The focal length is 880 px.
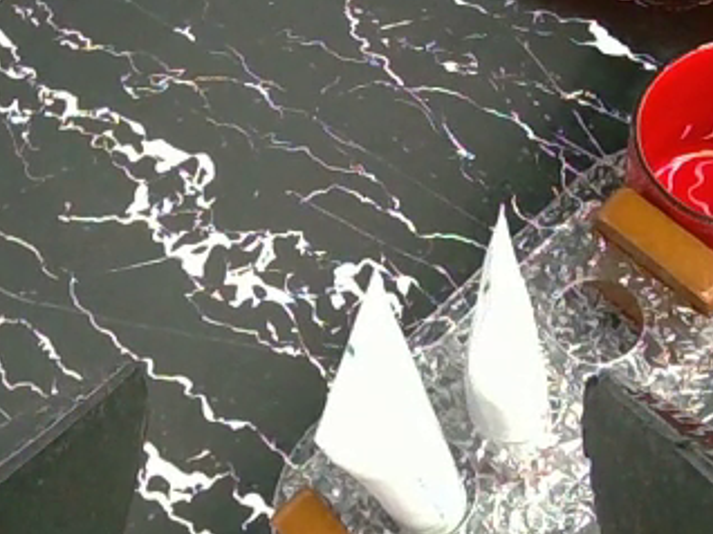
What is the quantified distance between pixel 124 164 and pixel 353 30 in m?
0.152

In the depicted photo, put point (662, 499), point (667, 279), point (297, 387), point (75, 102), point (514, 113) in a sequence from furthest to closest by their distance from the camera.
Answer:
point (75, 102) > point (514, 113) > point (297, 387) > point (667, 279) > point (662, 499)

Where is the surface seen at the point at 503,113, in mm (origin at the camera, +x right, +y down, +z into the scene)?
(78, -82, 466)

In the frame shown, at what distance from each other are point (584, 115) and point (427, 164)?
8.6 cm

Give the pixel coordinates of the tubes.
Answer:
(395, 416)

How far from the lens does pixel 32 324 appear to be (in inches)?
18.36

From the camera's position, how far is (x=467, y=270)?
17.05 inches

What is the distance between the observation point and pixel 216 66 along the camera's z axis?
20.27 inches

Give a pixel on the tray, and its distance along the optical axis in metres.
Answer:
(559, 505), 0.329 metres

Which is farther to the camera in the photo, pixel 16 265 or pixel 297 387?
pixel 16 265

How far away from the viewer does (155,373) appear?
0.442 metres

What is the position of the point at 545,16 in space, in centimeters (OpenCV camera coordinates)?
(10.6, -13.9, 48.6)

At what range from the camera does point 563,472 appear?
1.042 feet

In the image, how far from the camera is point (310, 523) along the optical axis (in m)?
0.315

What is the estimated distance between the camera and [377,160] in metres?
0.468

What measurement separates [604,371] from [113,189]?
29.4 centimetres

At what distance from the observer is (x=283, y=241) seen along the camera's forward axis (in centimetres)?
45.9

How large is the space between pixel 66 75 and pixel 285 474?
0.286 meters
